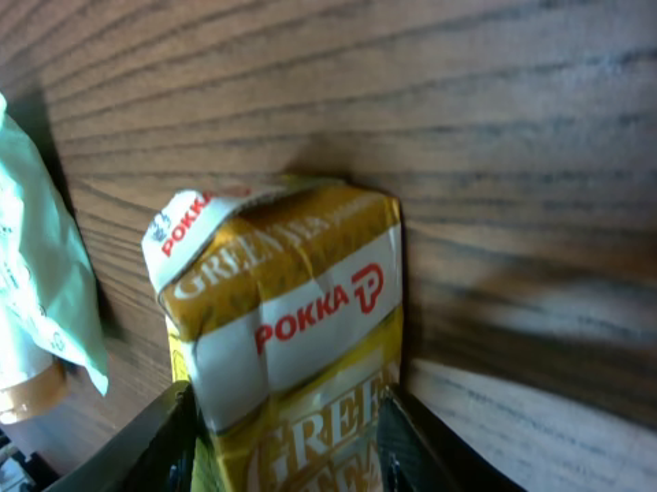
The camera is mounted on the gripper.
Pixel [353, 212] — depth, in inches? 3.4 in.
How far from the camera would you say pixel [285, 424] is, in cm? 8.6 cm.
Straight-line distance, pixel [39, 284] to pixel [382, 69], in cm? 17.0 cm.
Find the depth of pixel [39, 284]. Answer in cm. 17.7 cm.
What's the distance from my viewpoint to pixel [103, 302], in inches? 8.0 in.
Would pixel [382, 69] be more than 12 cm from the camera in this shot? No.
